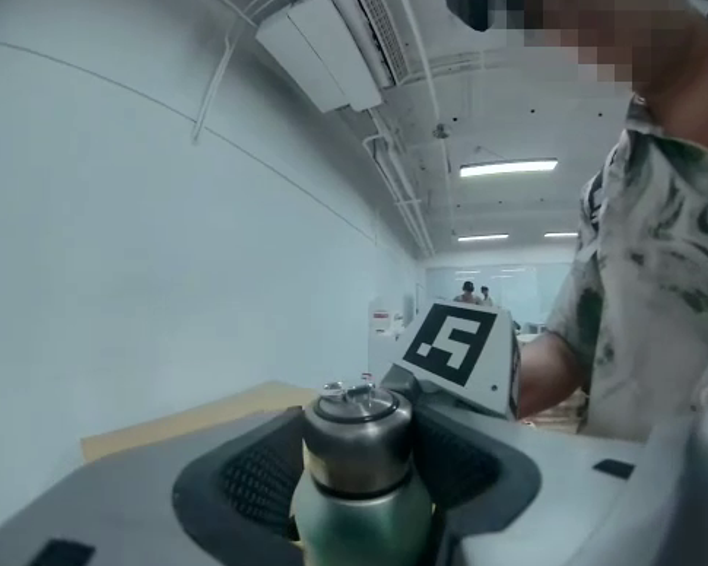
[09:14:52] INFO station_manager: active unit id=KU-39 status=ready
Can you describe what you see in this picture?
A metal-topped bottle sits between dark gripper fingers in a white-walled room, with a person in a patterned shirt on the right and a block bearing a black-and-white square marker nearby.
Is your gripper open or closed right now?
It is partly open, with its fingers on either side of a bottle.
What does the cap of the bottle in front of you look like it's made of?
Brushed metal, probably steel
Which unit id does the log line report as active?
KU-39
Please determine how far apart the steel lid at (355, 436) and the point at (498, 245) are. Use m.
7.05 m
Work out how far the point at (286, 323) is from the point at (511, 162). Use m.
3.10 m
